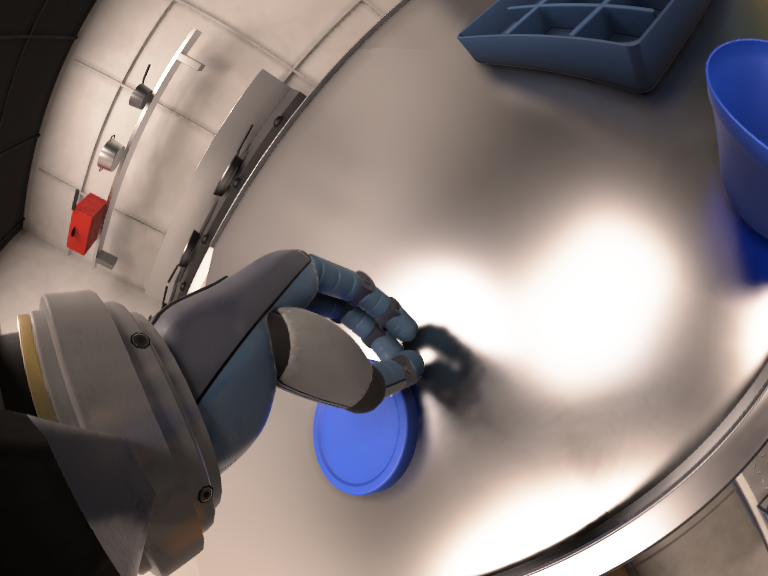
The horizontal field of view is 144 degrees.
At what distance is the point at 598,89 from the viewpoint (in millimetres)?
125

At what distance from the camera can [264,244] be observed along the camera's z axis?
44.4 centimetres

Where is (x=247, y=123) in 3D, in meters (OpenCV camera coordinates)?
(-1.098, -1.323, 2.039)

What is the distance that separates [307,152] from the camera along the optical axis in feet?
1.60

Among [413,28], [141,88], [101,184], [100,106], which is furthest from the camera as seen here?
[101,184]

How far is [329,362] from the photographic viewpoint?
82 mm

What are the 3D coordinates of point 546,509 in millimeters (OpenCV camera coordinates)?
(61, 83, 82)

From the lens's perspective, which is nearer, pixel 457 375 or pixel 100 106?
pixel 457 375

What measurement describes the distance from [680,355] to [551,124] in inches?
5.64

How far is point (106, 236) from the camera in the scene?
234.0cm

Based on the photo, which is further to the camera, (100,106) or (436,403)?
(100,106)

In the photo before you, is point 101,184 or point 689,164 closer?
point 689,164

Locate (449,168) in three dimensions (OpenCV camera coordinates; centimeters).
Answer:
(4.5, -8.3, 19.7)

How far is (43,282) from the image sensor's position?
1.73 m

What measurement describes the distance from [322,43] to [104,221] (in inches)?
102.19

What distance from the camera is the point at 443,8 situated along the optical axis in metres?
0.38

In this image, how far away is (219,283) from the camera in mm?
83

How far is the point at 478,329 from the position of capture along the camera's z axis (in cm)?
13.8

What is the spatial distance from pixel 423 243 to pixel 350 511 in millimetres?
169

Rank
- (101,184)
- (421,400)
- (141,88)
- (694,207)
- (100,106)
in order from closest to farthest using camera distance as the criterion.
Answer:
1. (694,207)
2. (421,400)
3. (141,88)
4. (100,106)
5. (101,184)

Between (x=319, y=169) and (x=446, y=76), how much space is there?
8.42 inches

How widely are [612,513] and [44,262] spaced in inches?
165.83

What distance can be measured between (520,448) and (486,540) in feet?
0.14
